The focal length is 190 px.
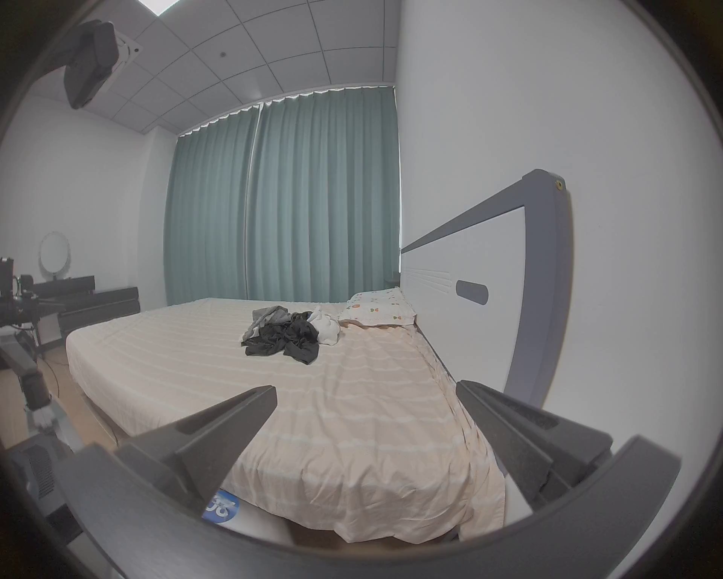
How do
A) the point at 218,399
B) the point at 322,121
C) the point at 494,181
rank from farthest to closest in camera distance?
1. the point at 322,121
2. the point at 218,399
3. the point at 494,181

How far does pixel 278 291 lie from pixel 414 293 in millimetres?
1597

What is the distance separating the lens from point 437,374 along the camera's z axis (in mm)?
529

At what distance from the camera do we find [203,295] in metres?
2.165

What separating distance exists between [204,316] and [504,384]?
1.558 m

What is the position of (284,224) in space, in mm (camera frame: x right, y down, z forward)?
(-832, -701, 1981)

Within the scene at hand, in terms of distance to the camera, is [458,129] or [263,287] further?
[263,287]

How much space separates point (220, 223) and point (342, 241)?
1.568 m

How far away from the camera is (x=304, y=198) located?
1929 mm

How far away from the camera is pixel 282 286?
2070 mm

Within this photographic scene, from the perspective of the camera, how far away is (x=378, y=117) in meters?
1.752

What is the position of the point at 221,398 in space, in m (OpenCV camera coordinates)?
(-0.357, 0.279, 0.397)

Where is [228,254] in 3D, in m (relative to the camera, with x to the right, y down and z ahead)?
(-1.598, -0.426, 2.063)

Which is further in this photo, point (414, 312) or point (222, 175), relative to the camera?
point (222, 175)

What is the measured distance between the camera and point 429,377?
1.763ft

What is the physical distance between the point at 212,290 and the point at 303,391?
95.79 inches

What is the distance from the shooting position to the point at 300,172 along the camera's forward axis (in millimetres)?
1890

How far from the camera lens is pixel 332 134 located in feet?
5.956

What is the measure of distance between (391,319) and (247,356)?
689 mm

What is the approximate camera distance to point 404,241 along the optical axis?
153.6 centimetres

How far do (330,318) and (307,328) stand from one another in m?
0.140

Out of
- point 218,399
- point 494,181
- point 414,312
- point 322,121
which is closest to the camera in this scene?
point 494,181

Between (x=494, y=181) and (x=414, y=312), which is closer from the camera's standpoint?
(x=494, y=181)
